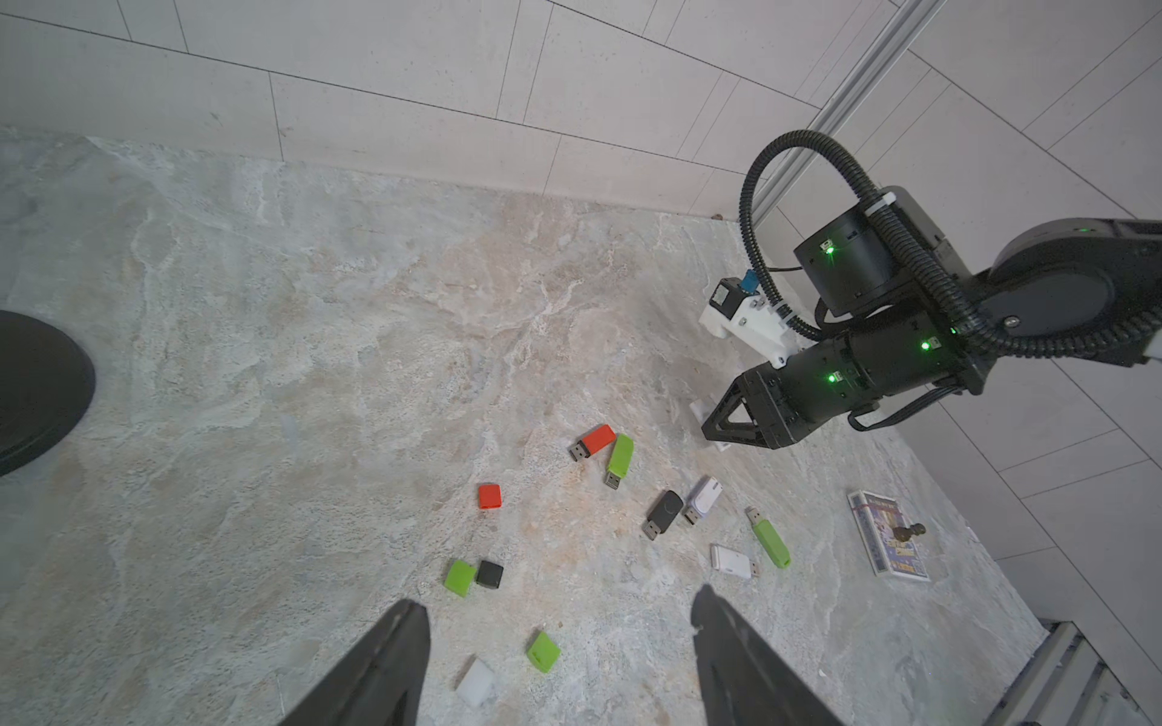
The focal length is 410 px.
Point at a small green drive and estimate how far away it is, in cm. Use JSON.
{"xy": [623, 449], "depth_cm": 38.5}
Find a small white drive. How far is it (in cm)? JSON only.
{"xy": [728, 561], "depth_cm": 36.6}
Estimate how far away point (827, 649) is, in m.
0.364
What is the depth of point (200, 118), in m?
0.381
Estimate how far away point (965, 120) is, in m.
0.556
